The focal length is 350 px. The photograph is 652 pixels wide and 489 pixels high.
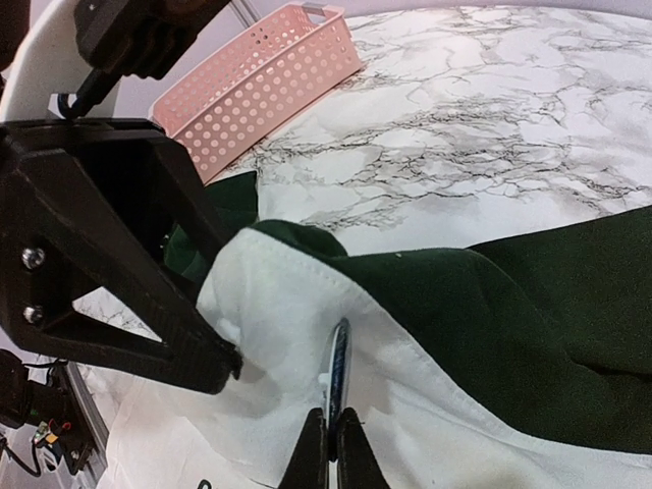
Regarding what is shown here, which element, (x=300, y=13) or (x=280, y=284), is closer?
(x=280, y=284)

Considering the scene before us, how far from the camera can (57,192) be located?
66 millimetres

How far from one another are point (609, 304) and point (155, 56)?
0.806 feet

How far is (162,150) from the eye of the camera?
11.7 centimetres

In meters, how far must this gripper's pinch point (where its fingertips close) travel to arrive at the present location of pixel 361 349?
0.026

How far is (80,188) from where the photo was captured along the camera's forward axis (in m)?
0.072

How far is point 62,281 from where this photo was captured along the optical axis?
83 millimetres

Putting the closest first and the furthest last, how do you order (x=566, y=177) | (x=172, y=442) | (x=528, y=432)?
(x=528, y=432), (x=566, y=177), (x=172, y=442)

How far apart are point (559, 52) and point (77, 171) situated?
1.378ft

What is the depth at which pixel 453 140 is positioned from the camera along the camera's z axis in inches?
11.10

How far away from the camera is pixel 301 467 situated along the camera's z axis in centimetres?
6.3

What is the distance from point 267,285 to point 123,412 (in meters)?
0.309

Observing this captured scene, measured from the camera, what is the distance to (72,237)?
0.066m

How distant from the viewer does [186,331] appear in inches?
3.05

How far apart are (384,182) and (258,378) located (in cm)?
22.5

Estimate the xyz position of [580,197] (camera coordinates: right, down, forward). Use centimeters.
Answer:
(18.1, -3.3, 20.3)

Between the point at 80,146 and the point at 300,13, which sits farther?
the point at 300,13

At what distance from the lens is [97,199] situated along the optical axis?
75 millimetres

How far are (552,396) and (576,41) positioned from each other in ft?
1.220

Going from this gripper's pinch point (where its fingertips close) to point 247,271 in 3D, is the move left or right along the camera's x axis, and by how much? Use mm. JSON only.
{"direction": "left", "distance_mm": 24}

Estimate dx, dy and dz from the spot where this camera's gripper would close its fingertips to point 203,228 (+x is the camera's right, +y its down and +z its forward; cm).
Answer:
(-4.4, -5.8, 2.3)

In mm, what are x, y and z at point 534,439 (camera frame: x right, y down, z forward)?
(104, 99, 134)

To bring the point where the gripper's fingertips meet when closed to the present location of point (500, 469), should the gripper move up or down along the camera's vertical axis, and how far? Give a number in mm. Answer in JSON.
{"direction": "down", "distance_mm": 58}

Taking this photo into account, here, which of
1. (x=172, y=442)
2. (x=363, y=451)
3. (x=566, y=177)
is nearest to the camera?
(x=363, y=451)

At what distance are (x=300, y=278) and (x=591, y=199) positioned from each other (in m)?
0.224

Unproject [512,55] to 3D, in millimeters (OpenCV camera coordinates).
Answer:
(203, -205, 305)

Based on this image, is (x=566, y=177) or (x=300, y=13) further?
(x=300, y=13)
